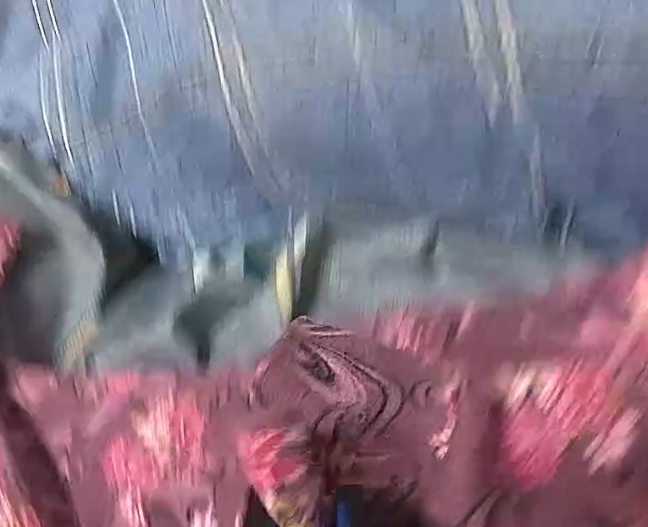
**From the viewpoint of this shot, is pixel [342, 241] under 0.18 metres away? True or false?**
False

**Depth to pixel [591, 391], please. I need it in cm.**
It's about 14.4 centimetres away.

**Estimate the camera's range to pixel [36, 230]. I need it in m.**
0.334 metres or so.

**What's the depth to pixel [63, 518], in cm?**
That's 19.9 centimetres.

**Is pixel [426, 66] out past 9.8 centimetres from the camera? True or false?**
True

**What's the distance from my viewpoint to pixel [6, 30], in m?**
0.339 metres from the camera.

